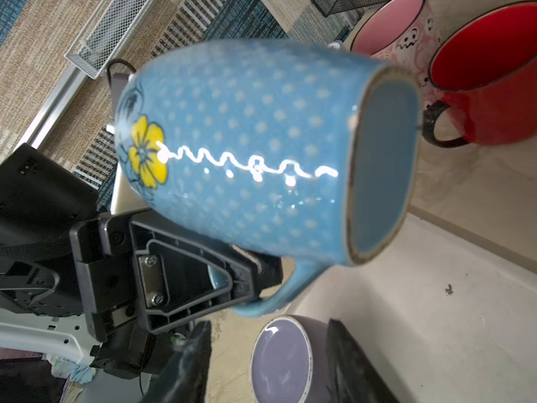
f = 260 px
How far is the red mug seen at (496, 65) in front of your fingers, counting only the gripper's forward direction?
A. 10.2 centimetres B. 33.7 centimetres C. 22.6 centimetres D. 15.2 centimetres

C.

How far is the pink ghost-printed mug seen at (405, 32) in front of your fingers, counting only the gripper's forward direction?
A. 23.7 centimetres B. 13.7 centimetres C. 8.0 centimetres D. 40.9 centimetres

A.

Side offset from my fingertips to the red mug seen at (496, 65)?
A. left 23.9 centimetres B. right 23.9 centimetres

B.

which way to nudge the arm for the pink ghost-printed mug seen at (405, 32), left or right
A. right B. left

A.

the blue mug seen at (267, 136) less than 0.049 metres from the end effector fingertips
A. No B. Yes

A.

